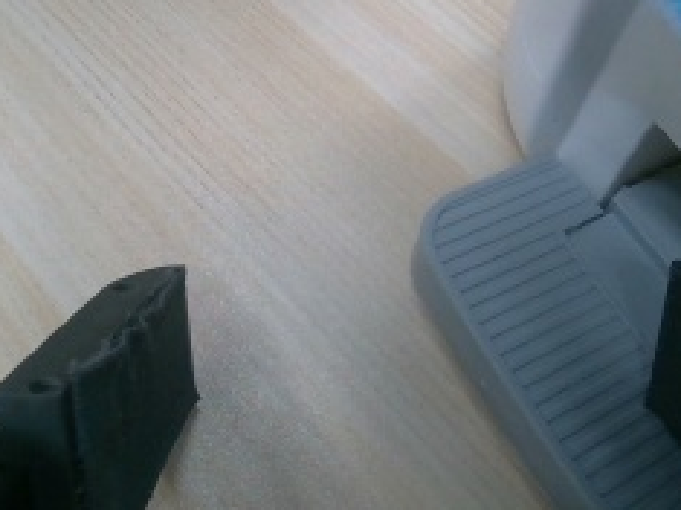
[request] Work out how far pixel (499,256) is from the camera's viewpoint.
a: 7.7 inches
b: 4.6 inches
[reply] b
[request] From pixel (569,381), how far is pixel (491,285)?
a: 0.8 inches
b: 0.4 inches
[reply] a
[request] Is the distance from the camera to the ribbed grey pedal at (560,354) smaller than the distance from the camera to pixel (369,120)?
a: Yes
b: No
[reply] a
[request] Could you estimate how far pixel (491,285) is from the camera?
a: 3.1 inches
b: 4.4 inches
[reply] b
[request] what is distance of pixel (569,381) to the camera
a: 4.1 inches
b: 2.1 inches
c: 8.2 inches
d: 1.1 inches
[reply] a
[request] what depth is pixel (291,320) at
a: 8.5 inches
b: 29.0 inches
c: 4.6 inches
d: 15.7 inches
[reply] c
